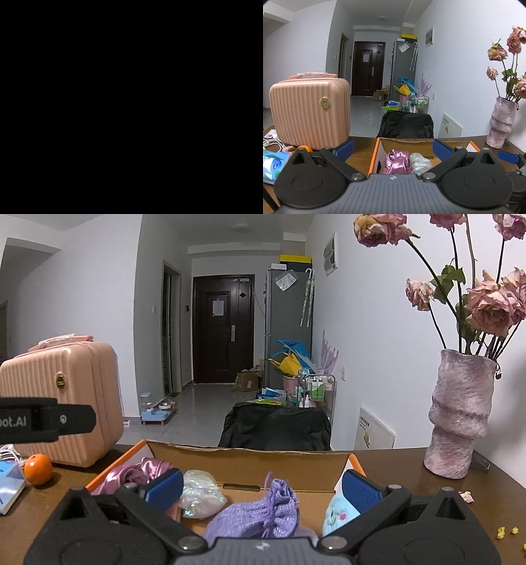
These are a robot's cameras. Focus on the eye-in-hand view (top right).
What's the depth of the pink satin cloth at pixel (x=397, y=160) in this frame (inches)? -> The depth is 9.1 in.
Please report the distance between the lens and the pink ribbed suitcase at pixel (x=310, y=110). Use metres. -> Roughly 0.298 m.
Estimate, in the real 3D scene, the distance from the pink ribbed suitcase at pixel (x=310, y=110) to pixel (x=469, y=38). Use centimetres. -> Around 133.8 cm.
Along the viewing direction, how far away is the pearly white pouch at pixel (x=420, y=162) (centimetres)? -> Close to 29.7 cm.
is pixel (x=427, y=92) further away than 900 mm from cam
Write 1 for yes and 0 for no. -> 1
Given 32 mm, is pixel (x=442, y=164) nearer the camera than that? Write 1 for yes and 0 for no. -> 0
